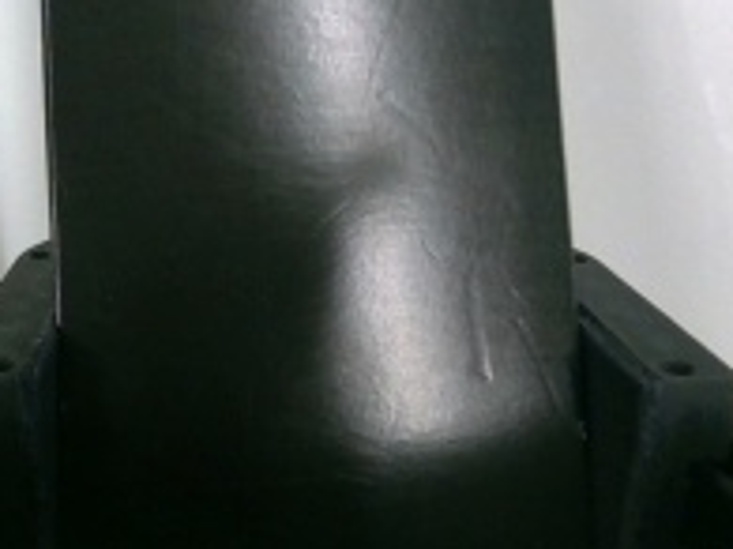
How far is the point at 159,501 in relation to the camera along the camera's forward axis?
7.8 cm

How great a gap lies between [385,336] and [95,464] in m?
0.031

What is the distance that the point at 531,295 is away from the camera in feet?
0.281

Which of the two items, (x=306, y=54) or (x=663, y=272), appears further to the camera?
(x=663, y=272)

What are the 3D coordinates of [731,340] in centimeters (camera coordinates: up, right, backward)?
(-1.3, 7.3, -18.0)

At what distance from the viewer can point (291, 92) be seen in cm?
8.2

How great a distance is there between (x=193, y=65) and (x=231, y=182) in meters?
0.013

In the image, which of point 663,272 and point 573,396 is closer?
point 573,396

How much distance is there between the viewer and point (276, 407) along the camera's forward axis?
80 millimetres

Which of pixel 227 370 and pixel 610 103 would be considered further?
pixel 610 103

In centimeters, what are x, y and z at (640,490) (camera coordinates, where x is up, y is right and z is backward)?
(-1.9, 2.4, -7.9)

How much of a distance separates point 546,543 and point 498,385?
16 millimetres

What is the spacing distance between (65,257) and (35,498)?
23 mm

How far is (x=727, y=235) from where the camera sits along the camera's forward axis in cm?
18.0

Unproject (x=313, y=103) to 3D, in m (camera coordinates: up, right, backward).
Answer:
(0.017, -0.005, -0.082)

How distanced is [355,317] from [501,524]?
2.4 cm

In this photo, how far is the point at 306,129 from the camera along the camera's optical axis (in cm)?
8.2

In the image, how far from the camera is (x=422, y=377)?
8.2 cm

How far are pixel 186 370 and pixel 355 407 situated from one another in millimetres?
17

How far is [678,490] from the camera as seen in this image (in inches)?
3.11

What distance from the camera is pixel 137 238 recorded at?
79mm
